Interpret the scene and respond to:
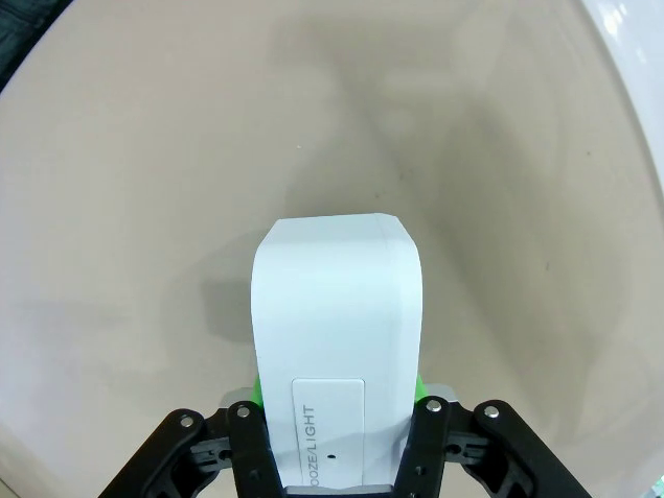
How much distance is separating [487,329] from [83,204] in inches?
8.55

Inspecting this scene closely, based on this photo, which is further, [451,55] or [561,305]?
[561,305]

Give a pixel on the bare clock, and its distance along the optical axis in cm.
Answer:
(338, 313), 9.2 cm

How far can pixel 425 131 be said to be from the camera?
155mm

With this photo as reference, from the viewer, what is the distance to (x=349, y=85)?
0.151m

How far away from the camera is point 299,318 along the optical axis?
92 mm

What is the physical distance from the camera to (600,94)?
146mm

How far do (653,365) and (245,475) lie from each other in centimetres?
27.2

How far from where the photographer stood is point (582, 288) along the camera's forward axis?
0.174m

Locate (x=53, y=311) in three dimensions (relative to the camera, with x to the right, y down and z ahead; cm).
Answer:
(-16.7, 3.7, 18.4)

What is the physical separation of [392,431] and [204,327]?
0.117 meters

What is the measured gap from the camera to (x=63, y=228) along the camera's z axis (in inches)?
6.68

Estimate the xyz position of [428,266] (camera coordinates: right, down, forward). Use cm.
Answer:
(4.4, 0.8, 17.2)

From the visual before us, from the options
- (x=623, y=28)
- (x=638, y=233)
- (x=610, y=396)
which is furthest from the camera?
(x=610, y=396)

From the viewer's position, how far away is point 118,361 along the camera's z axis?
19.1 centimetres

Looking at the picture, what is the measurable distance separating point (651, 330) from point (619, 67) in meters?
0.165

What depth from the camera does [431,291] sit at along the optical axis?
176 millimetres

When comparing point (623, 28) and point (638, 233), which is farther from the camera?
point (638, 233)
